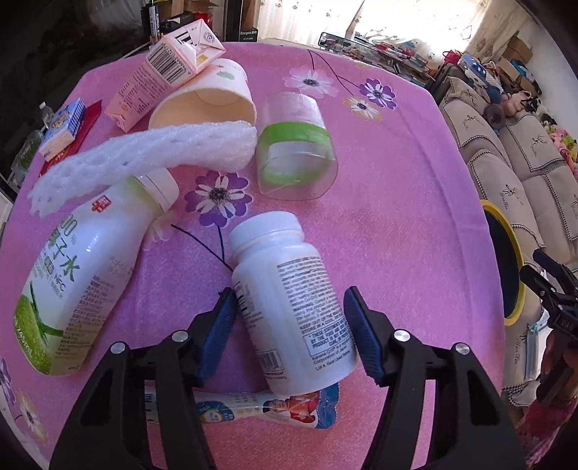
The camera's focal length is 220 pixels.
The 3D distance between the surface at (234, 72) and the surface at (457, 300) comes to 10.6 inches.
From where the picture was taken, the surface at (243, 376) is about 4.3 inches away.
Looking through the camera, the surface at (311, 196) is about 6.1 inches away.
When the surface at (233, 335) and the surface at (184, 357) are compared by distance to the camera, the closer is the surface at (184, 357).
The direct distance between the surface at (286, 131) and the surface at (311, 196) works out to 2.0 inches.
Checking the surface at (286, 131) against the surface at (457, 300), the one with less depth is the surface at (286, 131).
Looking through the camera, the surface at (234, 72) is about 5.3 inches away.
